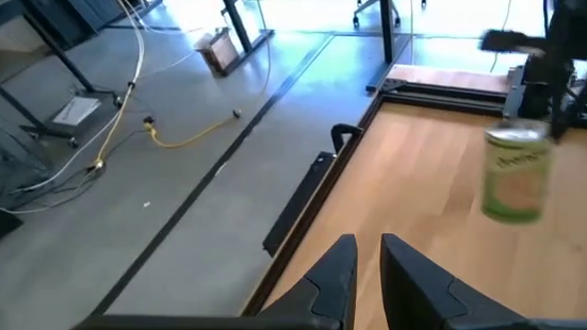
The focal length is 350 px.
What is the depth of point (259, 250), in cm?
170.4
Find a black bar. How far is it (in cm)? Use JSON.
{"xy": [237, 16], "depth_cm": 298.4}
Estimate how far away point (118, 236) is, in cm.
196.0
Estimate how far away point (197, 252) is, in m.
1.775
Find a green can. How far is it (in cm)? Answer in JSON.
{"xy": [518, 142], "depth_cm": 34.7}
